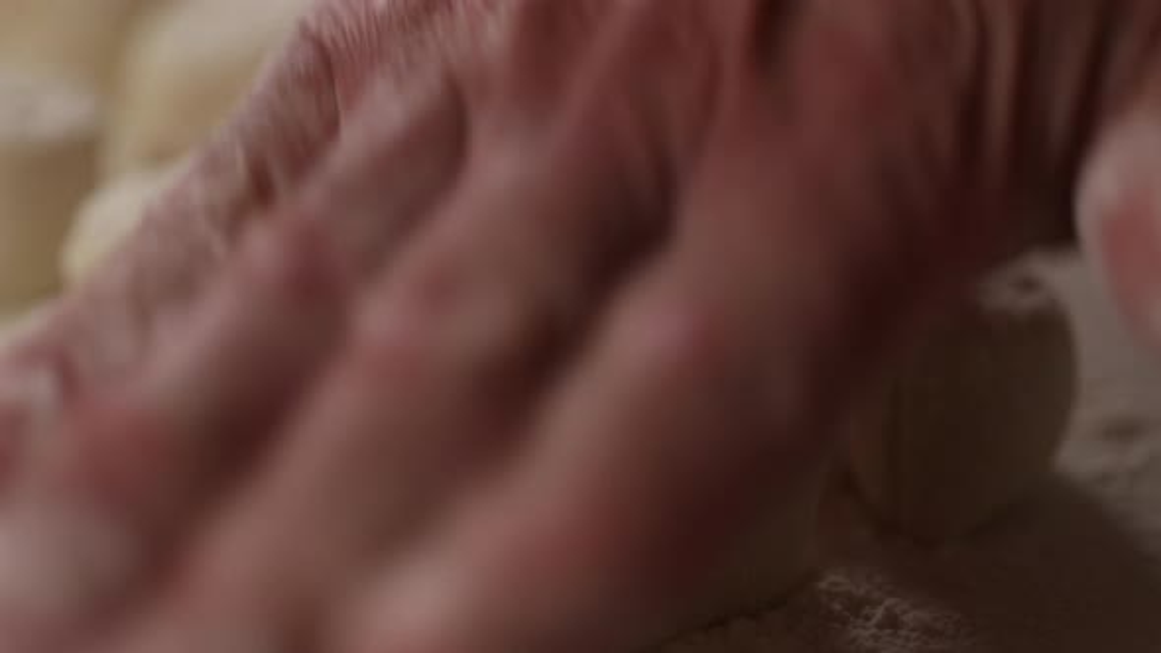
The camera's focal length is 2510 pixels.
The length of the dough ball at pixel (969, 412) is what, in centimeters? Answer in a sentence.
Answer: In real life, the dough ball at pixel (969, 412) is about 5.0 cm long.
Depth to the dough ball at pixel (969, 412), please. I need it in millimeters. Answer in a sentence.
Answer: The distance between the lens and the dough ball at pixel (969, 412) is 448 mm.
